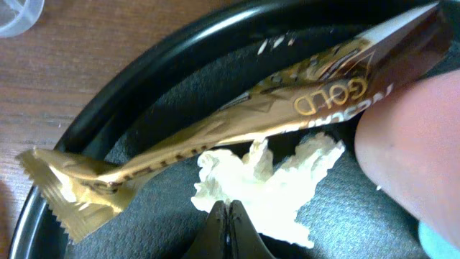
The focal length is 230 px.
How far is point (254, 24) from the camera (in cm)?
10.3
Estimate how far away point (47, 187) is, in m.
0.094
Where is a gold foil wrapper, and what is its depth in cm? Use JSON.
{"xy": [312, 96], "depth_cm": 8.9}
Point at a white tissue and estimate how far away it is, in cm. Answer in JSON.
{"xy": [272, 193], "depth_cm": 10.7}
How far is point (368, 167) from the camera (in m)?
0.114
